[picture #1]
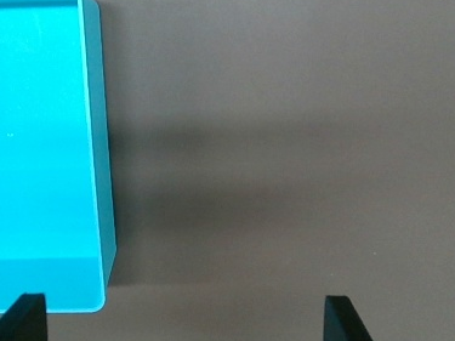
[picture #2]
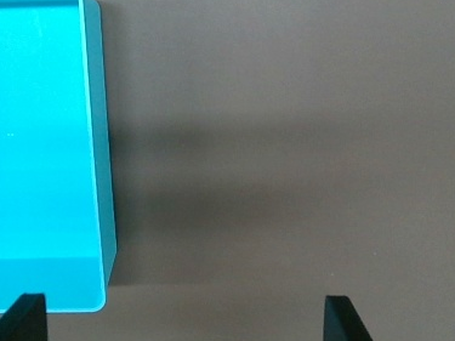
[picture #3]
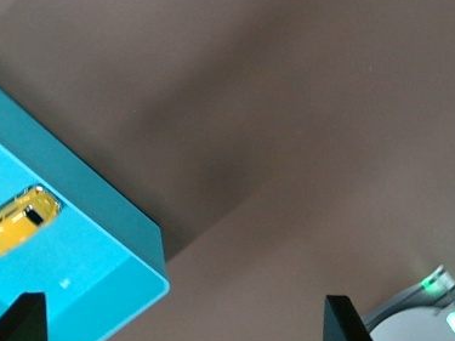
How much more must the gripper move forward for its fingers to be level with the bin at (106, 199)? ~34.1cm.
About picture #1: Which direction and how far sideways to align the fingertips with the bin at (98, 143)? Left 10.9cm.
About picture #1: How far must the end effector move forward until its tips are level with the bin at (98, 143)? ~31.1cm.
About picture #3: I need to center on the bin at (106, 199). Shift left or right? Left.
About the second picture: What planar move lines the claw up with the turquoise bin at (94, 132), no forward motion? Left 10.6cm / up 3.1cm.
